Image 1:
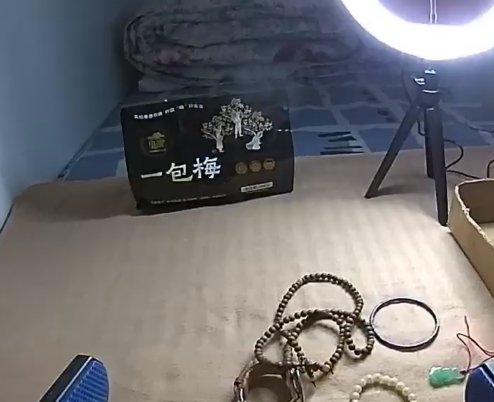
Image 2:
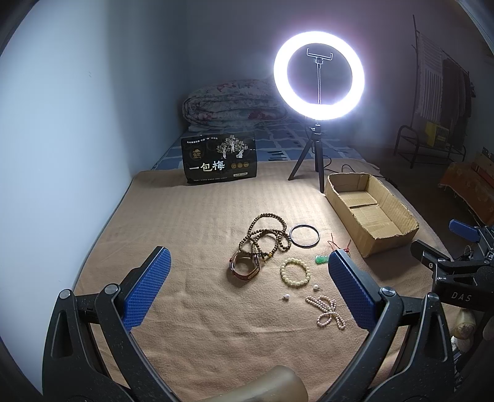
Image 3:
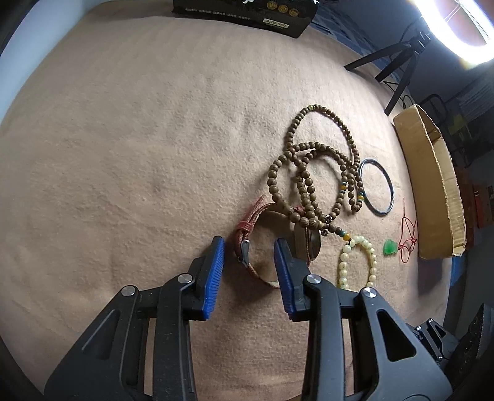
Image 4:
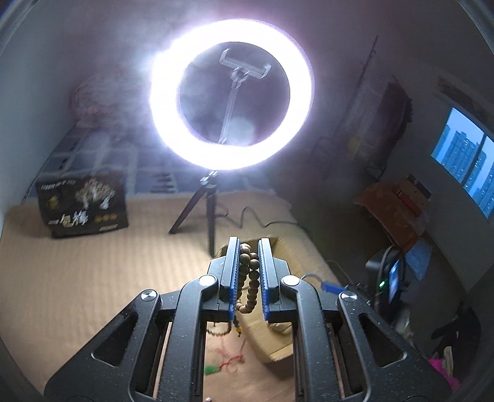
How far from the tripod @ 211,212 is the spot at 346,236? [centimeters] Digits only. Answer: 114.5
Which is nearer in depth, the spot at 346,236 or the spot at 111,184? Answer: spot at 111,184
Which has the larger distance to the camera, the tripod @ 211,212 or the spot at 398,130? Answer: spot at 398,130
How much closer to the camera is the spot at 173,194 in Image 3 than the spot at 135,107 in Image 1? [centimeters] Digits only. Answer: 44.6
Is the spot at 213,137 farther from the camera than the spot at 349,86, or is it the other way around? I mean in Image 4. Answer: spot at 349,86
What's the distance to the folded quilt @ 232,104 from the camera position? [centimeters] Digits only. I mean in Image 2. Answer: 113.6
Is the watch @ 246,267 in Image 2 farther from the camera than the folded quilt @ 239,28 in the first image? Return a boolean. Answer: false
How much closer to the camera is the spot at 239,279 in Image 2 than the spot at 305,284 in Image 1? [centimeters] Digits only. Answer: 13.3
